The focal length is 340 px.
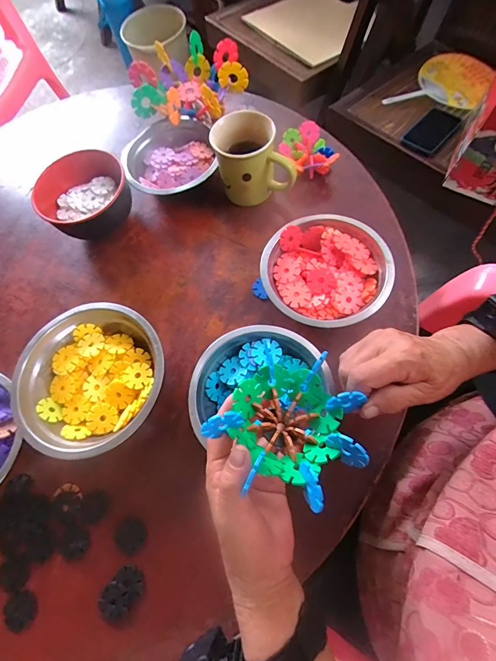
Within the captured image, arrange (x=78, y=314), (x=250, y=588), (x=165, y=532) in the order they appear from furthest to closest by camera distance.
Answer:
(x=78, y=314) > (x=165, y=532) > (x=250, y=588)

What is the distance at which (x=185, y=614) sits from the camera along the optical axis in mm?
314

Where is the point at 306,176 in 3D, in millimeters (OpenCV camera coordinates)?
(85, -223, 489)

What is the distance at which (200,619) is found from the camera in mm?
313

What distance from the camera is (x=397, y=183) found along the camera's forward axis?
748 mm

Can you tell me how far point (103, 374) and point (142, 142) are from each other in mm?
337

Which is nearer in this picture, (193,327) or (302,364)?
(302,364)

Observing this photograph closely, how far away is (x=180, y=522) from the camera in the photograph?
1.146 feet

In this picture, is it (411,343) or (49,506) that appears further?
(49,506)

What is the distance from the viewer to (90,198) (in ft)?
1.505

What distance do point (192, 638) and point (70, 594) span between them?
0.124m

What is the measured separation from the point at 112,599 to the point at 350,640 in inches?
10.54

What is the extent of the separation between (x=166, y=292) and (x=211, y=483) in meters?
0.253

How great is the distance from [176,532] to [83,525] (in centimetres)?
9.6

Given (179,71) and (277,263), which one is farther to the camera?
(179,71)

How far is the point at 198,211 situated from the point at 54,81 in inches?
33.73

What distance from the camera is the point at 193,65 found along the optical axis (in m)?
0.517

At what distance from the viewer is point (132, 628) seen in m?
0.310

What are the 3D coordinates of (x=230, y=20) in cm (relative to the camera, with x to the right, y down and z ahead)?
(-5.0, -86.1, 93.4)

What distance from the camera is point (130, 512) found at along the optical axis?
1.151 ft

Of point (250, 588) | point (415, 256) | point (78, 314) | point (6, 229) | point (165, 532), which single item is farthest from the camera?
point (415, 256)

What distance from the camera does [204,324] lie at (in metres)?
0.416

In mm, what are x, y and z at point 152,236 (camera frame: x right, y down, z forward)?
(-133, -131, 471)
